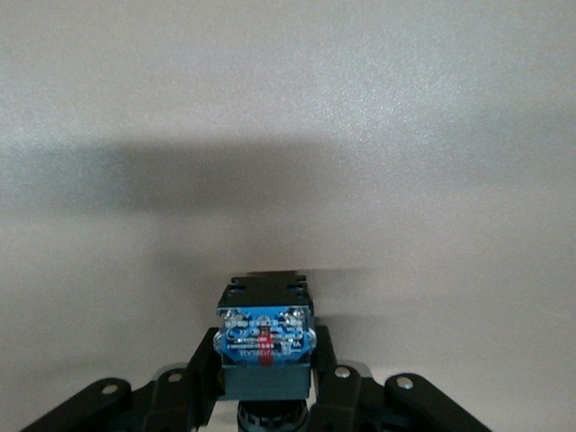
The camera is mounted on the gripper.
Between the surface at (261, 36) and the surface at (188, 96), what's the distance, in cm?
3.5 cm

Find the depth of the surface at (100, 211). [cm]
14.2 cm

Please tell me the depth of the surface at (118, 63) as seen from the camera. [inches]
5.1 in

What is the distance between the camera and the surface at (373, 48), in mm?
130 mm

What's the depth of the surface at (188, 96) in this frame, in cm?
13.3 cm

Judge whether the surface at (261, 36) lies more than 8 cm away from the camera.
Yes

